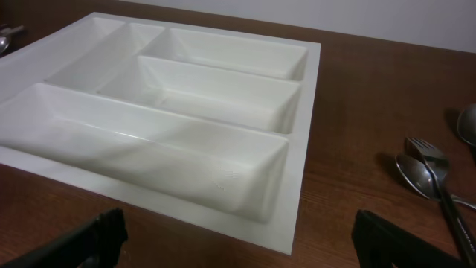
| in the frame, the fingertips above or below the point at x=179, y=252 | above |
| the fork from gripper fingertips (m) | 0.260 |
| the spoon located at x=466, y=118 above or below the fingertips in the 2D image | above |
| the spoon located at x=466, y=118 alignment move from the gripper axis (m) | 0.294 right / 0.039 down |
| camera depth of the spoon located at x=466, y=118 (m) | 0.306 |
